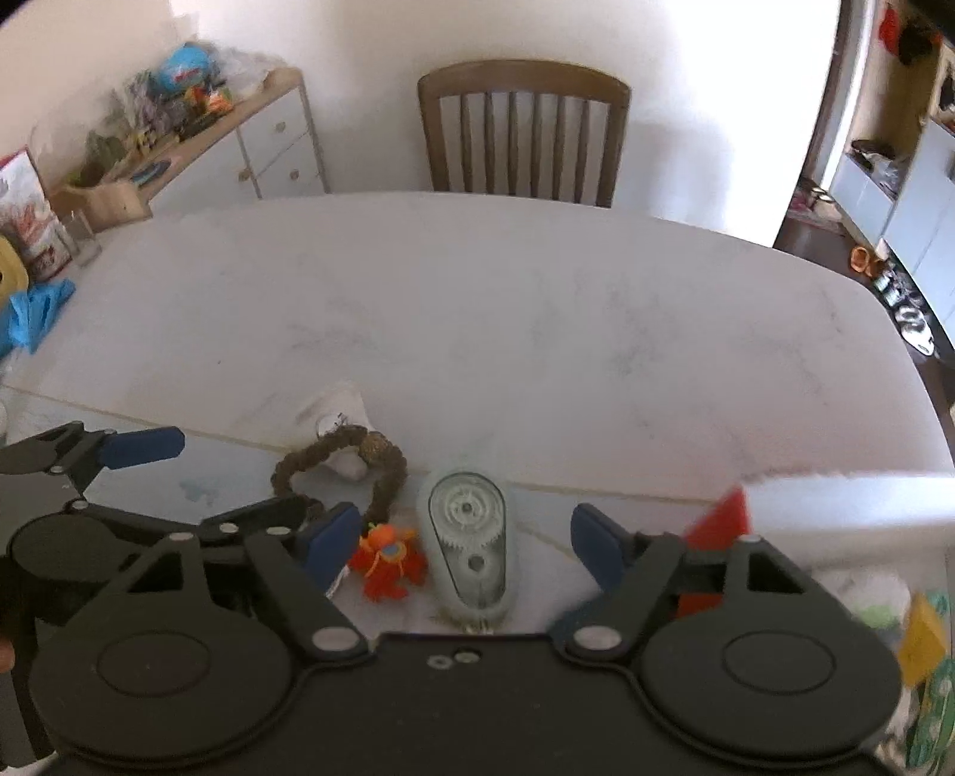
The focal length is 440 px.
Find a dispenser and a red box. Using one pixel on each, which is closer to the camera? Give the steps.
Dispenser: pixel (469, 541), depth ≈ 20.6 cm
Red box: pixel (720, 520), depth ≈ 12.5 cm
Depths: 12.5 < 20.6
Closer: red box
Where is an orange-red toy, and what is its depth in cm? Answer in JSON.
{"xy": [388, 559], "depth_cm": 20.2}
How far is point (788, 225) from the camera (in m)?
1.757
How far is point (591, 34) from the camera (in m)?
0.677
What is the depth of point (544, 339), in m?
0.299
